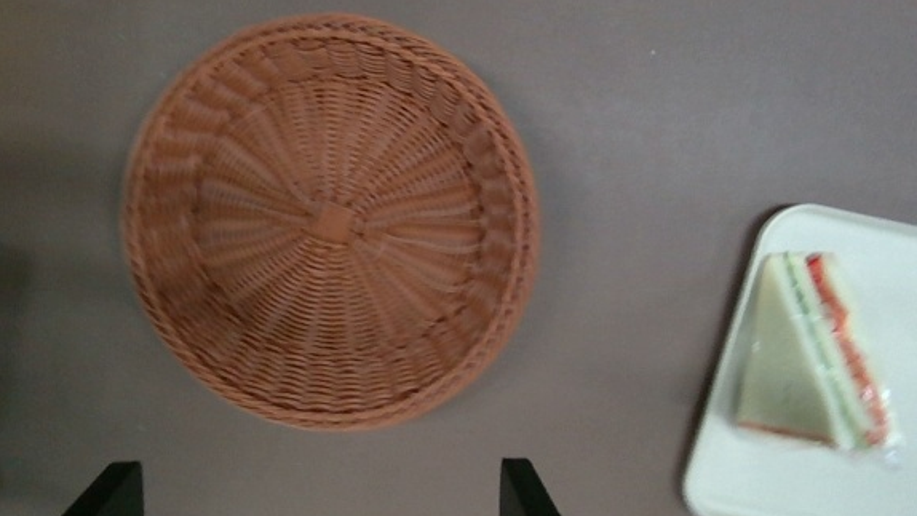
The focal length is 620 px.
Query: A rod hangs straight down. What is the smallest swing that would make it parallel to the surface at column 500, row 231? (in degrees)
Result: 27 degrees
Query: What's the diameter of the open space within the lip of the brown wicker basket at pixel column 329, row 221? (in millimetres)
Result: 275 mm
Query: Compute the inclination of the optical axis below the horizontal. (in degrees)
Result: 79 degrees
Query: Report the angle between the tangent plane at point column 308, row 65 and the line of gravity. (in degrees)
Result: 30 degrees
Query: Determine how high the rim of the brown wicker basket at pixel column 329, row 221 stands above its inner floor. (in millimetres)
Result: 47 mm
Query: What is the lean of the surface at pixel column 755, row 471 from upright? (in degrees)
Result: 90 degrees
